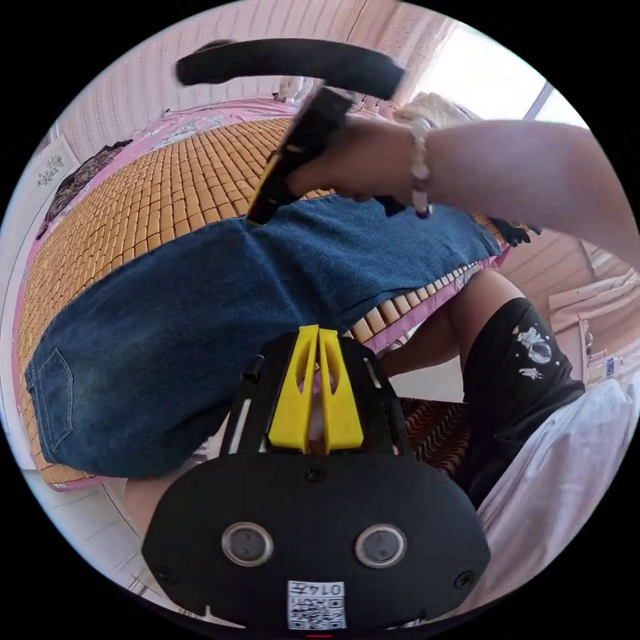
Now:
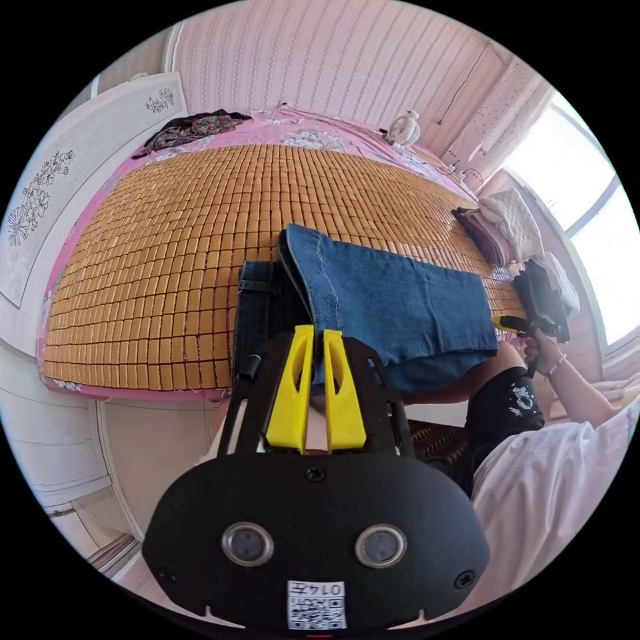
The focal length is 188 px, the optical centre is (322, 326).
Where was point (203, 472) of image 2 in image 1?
on the gripper
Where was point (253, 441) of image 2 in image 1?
on the gripper
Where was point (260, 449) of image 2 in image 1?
on the gripper
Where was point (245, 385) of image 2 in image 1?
on the gripper
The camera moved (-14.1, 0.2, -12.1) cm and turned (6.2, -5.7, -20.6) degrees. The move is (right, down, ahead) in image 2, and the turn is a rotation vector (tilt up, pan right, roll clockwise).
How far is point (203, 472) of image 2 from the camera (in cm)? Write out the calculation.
Match in image 1: it moves with the camera, so can't triangulate
Depth ≈ 4.2 cm
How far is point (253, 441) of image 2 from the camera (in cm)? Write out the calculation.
Match in image 1: it moves with the camera, so can't triangulate
Depth ≈ 5.7 cm
